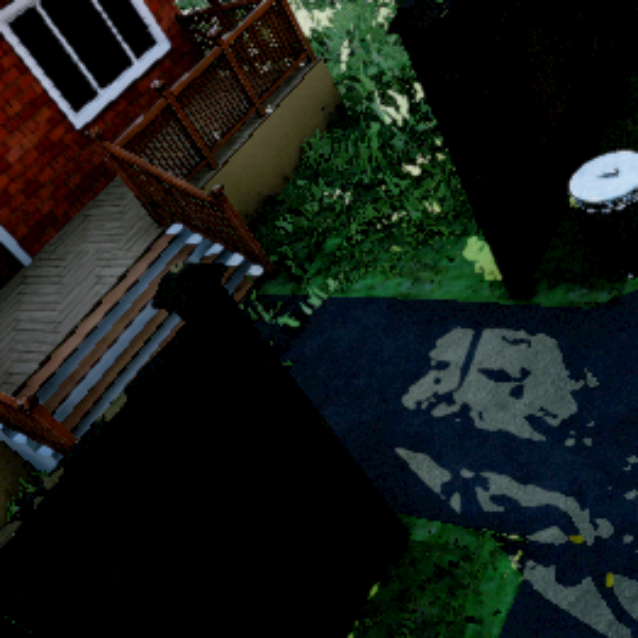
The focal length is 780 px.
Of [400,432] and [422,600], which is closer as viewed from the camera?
[422,600]

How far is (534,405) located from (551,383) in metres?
0.25

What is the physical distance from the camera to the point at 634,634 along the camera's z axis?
4.21 meters

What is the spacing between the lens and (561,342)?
20.8 ft

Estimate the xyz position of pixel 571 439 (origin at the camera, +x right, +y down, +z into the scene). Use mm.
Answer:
(1890, 896, 5550)

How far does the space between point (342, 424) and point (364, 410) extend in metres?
0.23

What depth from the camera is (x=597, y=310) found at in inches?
253

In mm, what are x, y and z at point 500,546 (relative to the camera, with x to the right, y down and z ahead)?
(1259, 1585, 5154)

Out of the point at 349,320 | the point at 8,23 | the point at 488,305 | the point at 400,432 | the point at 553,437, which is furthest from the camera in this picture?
the point at 8,23

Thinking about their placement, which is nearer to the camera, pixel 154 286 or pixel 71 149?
pixel 154 286

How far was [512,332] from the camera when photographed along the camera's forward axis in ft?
22.0

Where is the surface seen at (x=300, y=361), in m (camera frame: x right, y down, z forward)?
(-0.12, 0.44, 7.77)

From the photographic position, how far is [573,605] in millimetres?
4556

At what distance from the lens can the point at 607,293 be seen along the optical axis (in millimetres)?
6537

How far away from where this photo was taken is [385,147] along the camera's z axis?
33.9ft

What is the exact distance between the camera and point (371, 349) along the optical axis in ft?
24.3

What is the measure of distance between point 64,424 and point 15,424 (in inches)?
16.5

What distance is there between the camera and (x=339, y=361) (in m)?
7.48

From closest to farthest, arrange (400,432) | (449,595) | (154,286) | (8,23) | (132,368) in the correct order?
(449,595) → (400,432) → (132,368) → (154,286) → (8,23)

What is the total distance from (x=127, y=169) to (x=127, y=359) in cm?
208

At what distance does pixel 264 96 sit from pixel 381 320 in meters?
4.31

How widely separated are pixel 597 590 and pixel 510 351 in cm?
246

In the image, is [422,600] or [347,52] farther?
[347,52]
